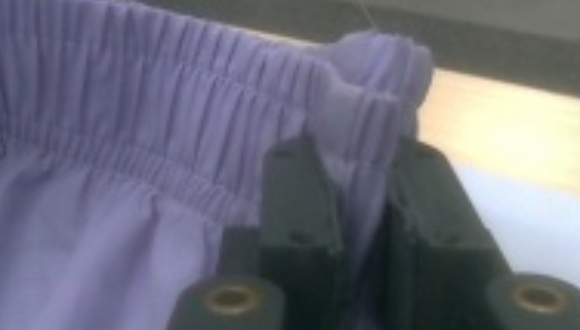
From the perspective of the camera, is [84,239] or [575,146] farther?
[575,146]

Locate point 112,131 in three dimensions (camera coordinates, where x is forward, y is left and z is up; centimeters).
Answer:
(12.2, 3.2, 0.6)

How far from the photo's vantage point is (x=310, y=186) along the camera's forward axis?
0.087 meters

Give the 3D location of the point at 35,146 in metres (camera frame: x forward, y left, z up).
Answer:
(0.128, 0.048, 0.004)

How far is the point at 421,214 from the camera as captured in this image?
8.1 centimetres

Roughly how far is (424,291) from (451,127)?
309mm

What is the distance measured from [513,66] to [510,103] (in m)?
1.176

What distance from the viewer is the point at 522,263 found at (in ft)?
0.911

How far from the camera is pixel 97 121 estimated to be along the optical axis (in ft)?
0.401

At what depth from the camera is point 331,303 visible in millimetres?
76

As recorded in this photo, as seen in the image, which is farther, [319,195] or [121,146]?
[121,146]

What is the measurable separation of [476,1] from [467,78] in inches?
54.76

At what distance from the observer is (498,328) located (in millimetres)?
65

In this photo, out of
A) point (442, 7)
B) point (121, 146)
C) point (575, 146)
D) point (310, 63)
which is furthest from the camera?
point (442, 7)

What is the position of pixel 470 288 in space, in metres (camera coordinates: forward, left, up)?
(0.074, -0.020, -0.014)

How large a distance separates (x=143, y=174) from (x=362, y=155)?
1.93 inches

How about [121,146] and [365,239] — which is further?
[121,146]

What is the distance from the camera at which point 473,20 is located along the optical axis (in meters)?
1.635

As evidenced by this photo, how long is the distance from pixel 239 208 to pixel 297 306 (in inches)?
1.64

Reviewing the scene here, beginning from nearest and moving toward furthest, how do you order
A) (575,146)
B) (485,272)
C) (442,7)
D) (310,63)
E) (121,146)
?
(485,272) < (310,63) < (121,146) < (575,146) < (442,7)

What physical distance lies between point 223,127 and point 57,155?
3.6 centimetres

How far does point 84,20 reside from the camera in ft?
0.377

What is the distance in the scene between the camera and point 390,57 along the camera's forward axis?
9.3 cm
